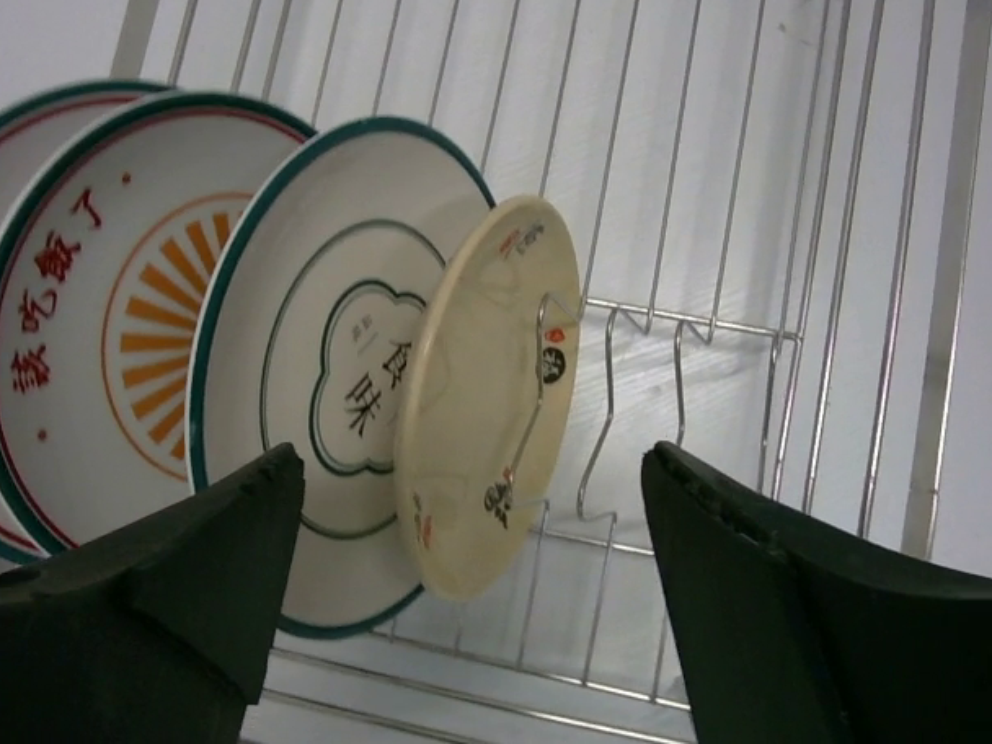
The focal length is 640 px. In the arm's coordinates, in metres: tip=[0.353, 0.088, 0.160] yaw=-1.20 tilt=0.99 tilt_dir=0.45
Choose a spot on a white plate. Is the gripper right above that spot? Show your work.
White plate: pixel (100, 263)
Where the gripper would land: (501, 454)
Gap right in the picture ≈ -0.113 m
Gap up in the picture ≈ 0.058 m
Picture right, in the arm's axes = (cos(yaw), sin(yaw)) = (cos(-1.20), sin(-1.20)) = (0.362, -0.932)
Picture up, in the arm's axes = (-sin(yaw), cos(yaw)) = (0.932, 0.362)
Move = gap right * picture right + gap up * picture up = -0.113 * (0.362, -0.932) + 0.058 * (0.932, 0.362) = (0.013, 0.126) m
Goal = tip + move = (0.353, 0.088) + (0.013, 0.126) = (0.366, 0.214) m
Length of the move = sqrt(0.013^2 + 0.126^2) = 0.127 m
Lined up (within 0.02 m)? 0.127 >= 0.02, so no
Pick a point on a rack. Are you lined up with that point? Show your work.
Rack: pixel (658, 95)
Where the gripper would land: (501, 454)
Gap right in the picture ≈ 0.078 m
Gap up in the picture ≈ 0.178 m
Picture right, in the arm's axes = (cos(yaw), sin(yaw)) = (cos(-1.20), sin(-1.20)) = (0.362, -0.932)
Picture up, in the arm's axes = (-sin(yaw), cos(yaw)) = (0.932, 0.362)
Move = gap right * picture right + gap up * picture up = 0.078 * (0.362, -0.932) + 0.178 * (0.932, 0.362) = (0.194, -0.008) m
Goal = tip + move = (0.353, 0.088) + (0.194, -0.008) = (0.547, 0.080) m
Length of the move = sqrt(0.194^2 + (-0.008)^2) = 0.194 m
Lined up (within 0.02 m)? 0.194 >= 0.02, so no
